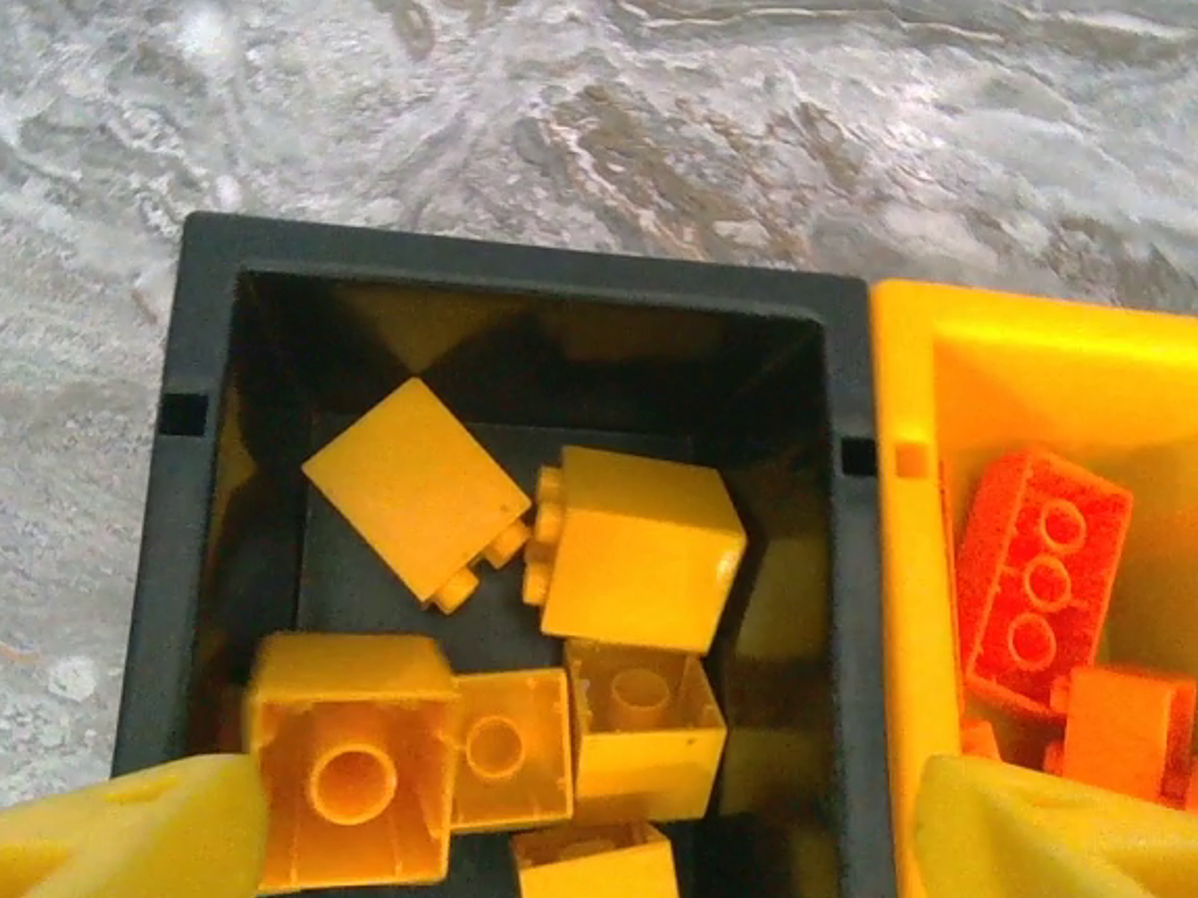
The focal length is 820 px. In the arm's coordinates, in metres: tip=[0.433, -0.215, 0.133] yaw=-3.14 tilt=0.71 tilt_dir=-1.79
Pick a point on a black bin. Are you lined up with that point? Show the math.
Black bin: at (505, 255)
Going straight down, the gripper lands at: (515, 752)
Error right in the image ≈ -0.009 m
Error up in the image ≈ 0.085 m
Image right, in the arm's axes = (cos(yaw), sin(yaw)) = (cos(-3.14), sin(-3.14)) = (-1.000, -0.002)
Image up, in the arm's axes = (-sin(yaw), cos(yaw)) = (0.002, -1.000)
Move = error right × image right + error up × image up = -0.009 × (-1.000, -0.002) + 0.085 × (0.002, -1.000) = (0.009, -0.085) m
Goal = tip + move = (0.433, -0.215) + (0.009, -0.085) = (0.442, -0.300) m
Distance to move = √(0.009² + (-0.085)²) = 0.085 m
Lined up (within 0.02 m)? 0.085 ≥ 0.02, so no
